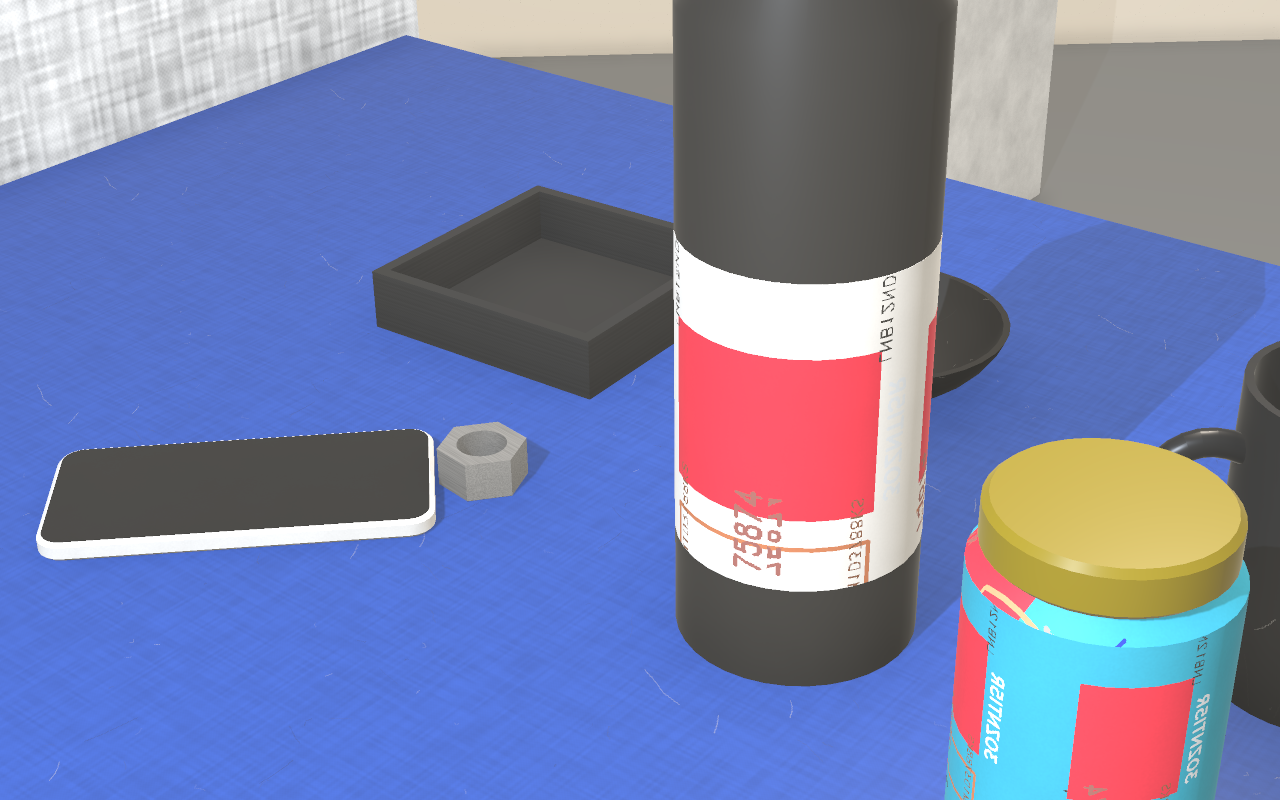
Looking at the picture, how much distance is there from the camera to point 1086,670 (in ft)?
1.59

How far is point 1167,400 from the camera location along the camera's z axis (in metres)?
0.85

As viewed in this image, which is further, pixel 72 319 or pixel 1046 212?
pixel 1046 212

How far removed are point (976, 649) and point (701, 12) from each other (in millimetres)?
207

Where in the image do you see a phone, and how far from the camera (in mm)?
(239, 494), 777 mm

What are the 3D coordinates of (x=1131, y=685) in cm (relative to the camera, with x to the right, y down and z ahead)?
(12.2, 7.1, 48.4)

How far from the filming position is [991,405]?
0.85m

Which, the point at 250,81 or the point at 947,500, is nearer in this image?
the point at 947,500

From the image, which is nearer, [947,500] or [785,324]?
[785,324]

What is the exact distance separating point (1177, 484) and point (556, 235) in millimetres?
533

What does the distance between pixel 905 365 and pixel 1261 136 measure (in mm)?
2757

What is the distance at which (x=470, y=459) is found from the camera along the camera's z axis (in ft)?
2.56

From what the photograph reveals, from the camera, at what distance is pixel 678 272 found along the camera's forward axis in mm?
636

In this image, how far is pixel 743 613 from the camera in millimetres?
669

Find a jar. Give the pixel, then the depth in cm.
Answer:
[1097, 627], 48.1 cm

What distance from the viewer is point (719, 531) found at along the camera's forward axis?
0.66 meters

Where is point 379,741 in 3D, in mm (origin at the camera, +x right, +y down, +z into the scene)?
(-88, 115, 654)

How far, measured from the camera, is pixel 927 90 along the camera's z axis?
0.59m

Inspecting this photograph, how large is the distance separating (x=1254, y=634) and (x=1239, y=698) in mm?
28
